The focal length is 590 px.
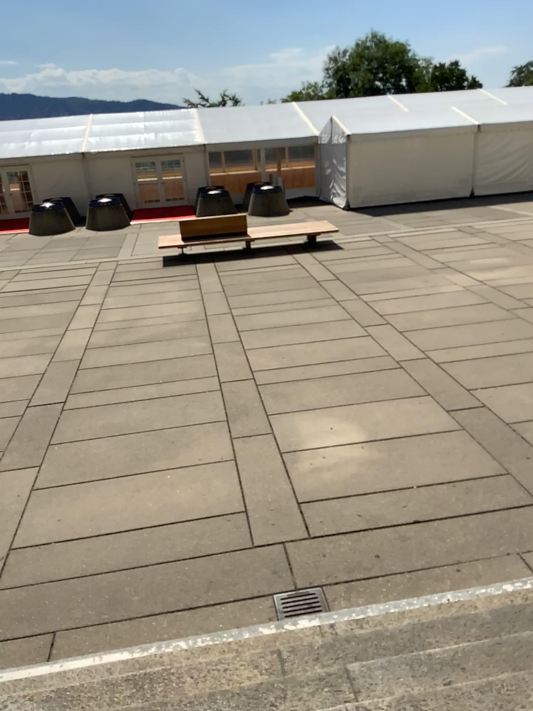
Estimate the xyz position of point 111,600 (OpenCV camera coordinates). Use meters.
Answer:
(-0.95, 1.56, 3.62)

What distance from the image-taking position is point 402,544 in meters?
3.90

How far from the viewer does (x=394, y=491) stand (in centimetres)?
444

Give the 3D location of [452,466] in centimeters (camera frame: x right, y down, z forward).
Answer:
(148, 94, 462)

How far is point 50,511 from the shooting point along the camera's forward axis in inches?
178

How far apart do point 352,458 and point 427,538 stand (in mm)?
1103

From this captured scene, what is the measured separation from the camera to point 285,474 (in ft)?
15.6

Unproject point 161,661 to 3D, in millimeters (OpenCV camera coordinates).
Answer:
(-518, 1556, 2910)

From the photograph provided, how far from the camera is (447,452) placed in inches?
189

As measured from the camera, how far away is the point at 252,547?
3.96m

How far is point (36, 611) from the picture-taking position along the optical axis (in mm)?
3541

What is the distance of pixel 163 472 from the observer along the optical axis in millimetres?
4938

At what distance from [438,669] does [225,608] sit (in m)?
1.46

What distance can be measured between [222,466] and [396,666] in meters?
2.62

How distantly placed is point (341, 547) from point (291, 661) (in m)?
1.24

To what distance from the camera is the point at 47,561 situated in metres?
3.95
